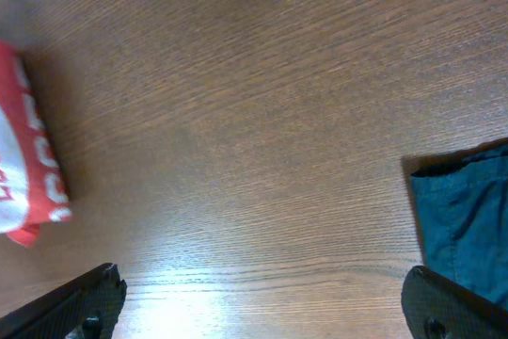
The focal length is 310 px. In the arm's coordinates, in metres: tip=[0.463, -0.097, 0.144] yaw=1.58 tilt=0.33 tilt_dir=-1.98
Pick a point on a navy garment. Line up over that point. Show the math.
Navy garment: pixel (492, 196)
Where the gripper would land: (323, 159)
Offset right in the image ≈ 0.112 m
Offset up in the image ≈ -0.014 m
Image right, in the arm's axes = (cos(yaw), sin(yaw)) = (cos(1.58), sin(1.58)) = (-0.009, 1.000)
Image up, in the arm's axes = (-sin(yaw), cos(yaw)) = (-1.000, -0.009)
Move = offset right × image right + offset up × image up = 0.112 × (-0.009, 1.000) + (-0.014) × (-1.000, -0.009) = (0.013, 0.112) m
Target = tip + move = (0.463, -0.097) + (0.013, 0.112) = (0.476, 0.015) m
Length of the move = √(0.013² + 0.112²) = 0.113 m
Lined up before moving (within 0.02 m)? 0.113 ≥ 0.02, so no
